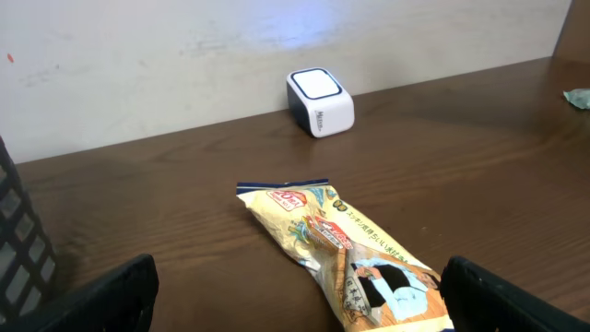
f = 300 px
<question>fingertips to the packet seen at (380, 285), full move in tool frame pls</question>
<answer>right: 0.057 m, down: 0.090 m, forward: 0.076 m</answer>
